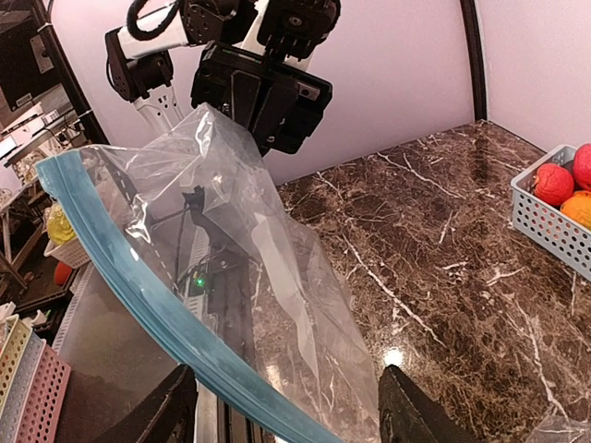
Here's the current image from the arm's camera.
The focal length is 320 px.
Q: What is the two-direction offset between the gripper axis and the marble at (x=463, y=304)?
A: 23.5 centimetres right / 17.1 centimetres down
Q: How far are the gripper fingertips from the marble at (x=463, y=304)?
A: 36.8 centimetres
